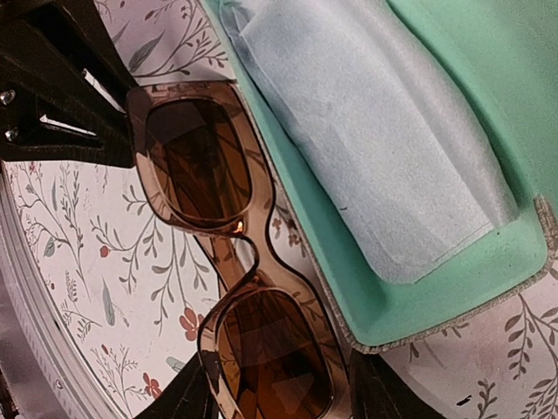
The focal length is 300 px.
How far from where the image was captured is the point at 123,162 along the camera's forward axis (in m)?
0.111

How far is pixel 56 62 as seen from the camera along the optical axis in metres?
0.076

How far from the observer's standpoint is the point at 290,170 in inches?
3.57

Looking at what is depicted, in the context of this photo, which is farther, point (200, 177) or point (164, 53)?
point (164, 53)

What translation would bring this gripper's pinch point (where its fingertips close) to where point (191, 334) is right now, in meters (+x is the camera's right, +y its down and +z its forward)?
(-0.043, 0.007, 0.033)

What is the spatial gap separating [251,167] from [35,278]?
0.267 metres

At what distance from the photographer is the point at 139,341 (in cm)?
14.3

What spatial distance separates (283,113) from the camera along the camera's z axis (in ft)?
0.326

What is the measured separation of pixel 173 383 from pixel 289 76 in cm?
10.5

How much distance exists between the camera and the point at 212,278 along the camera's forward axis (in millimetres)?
120

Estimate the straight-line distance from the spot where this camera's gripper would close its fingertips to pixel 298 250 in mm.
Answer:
39

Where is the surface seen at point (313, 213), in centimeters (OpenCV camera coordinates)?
(1.0, 0.2, 8.9)

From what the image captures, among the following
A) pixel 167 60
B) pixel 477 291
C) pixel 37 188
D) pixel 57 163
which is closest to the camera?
pixel 477 291

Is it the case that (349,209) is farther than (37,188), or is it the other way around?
(37,188)

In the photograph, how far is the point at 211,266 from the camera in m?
0.121

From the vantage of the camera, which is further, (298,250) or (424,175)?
(298,250)

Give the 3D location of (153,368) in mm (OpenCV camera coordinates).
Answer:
(-71, 90, 139)

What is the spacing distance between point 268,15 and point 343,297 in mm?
104

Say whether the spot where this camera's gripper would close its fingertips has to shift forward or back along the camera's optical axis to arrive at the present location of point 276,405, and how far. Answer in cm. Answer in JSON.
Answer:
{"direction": "back", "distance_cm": 1.8}

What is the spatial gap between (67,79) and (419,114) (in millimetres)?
120

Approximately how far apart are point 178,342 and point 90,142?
0.331 feet

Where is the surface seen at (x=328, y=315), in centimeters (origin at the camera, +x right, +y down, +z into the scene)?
(1.6, 3.7, 9.6)

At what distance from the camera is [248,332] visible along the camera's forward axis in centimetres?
8.3

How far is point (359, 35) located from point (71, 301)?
0.245m

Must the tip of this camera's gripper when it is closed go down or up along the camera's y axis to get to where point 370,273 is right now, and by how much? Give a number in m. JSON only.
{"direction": "up", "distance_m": 0.031}

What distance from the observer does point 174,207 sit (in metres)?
0.089

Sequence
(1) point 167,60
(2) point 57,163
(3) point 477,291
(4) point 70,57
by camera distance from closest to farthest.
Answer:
(3) point 477,291
(4) point 70,57
(1) point 167,60
(2) point 57,163
